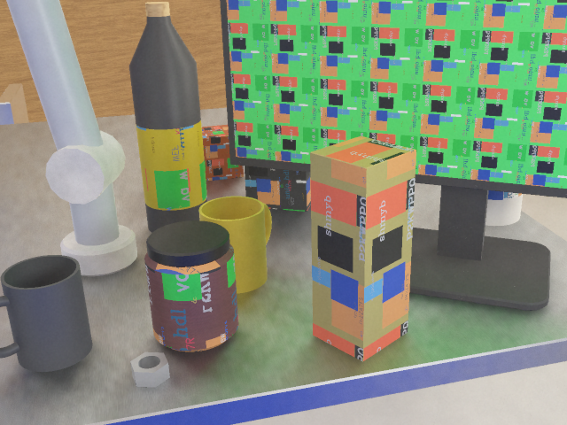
<question>At what distance from the camera does the point at [405, 321] appear? Measure in centimetres. No need to be exact. Just the number.</question>
<answer>70</answer>
<question>At what distance from the camera does the point at [554, 61] appear? Measure in centimetres. No need to be exact. Just the number.</question>
<answer>70</answer>
<question>At what distance from the camera does the mug near [243, 235] appear? Measure in centimetres. No need to be exact. Just the number.</question>
<answer>77</answer>
<question>At what distance from the camera does the jar near [191, 285] appear? Measure in centimetres. No need to be exact. Just the number.</question>
<answer>65</answer>
<question>At what distance from the camera does the nut near [150, 369] appear? Measure in centimetres. No need to be exact. Just the number.</question>
<answer>63</answer>
<question>At what distance from the camera does the point at [262, 238] appear? Measure in centimetres. No need to be exact. Just the number.</question>
<answer>79</answer>
<question>What depth does the camera see the point at [158, 363] at? Measure in centimetres. No need to be exact. Just the number.</question>
<answer>66</answer>
<question>Can you tell me which is farther away, the point at [419, 185] or the point at [252, 114]?</question>
<answer>point at [419, 185]</answer>
